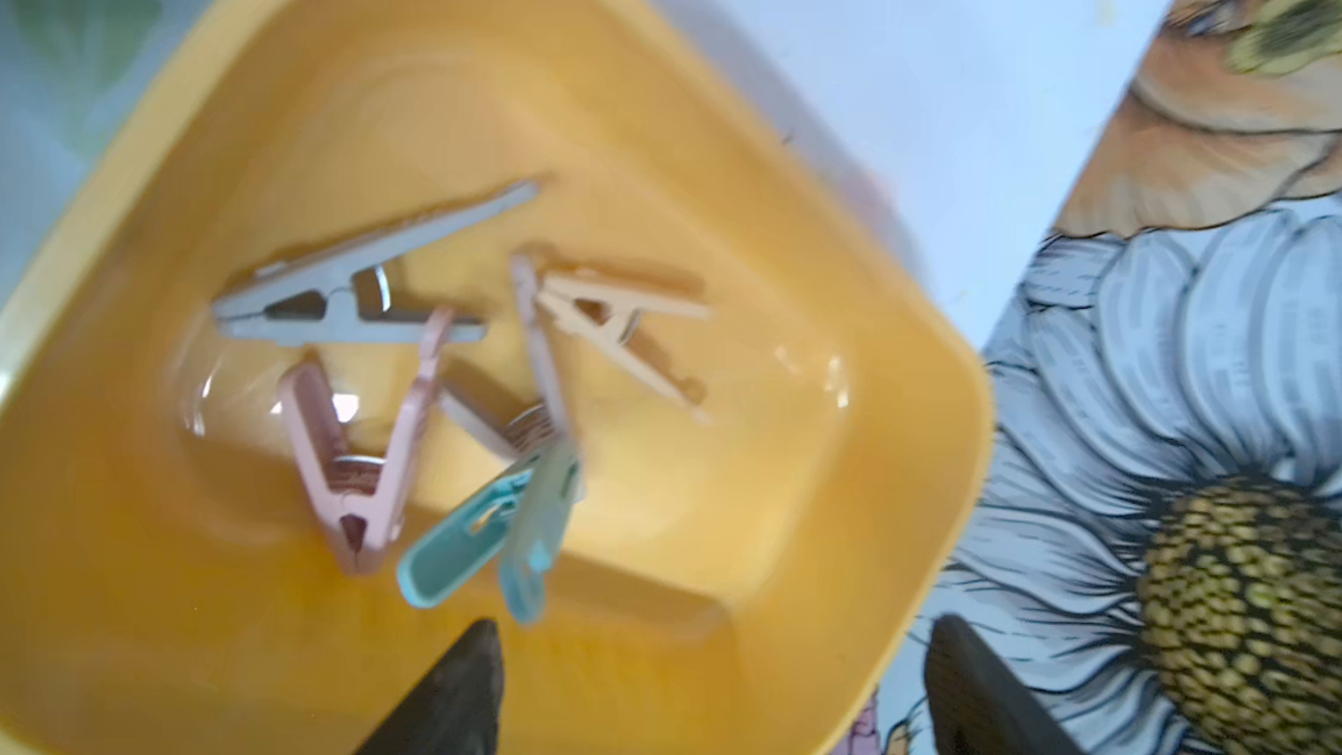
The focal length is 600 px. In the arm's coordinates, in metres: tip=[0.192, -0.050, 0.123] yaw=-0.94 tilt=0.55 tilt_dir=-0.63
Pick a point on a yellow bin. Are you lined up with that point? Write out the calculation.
Yellow bin: at (155, 131)
Going straight down, the gripper lands at: (545, 382)
Gap right in the picture ≈ -0.065 m
Gap up in the picture ≈ 0.072 m
Picture right, in the arm's axes = (cos(yaw), sin(yaw)) = (cos(-0.94), sin(-0.94)) = (0.590, -0.808)
Picture up, in the arm's axes = (-sin(yaw), cos(yaw)) = (0.808, 0.590)
Move = gap right × picture right + gap up × picture up = -0.065 × (0.590, -0.808) + 0.072 × (0.808, 0.590) = (0.020, 0.095) m
New position = tip + move = (0.192, -0.050) + (0.020, 0.095) = (0.212, 0.045) m
Distance to move = √(0.020² + 0.095²) = 0.097 m
Lined up (within 0.02 m)? 0.097 ≥ 0.02, so no
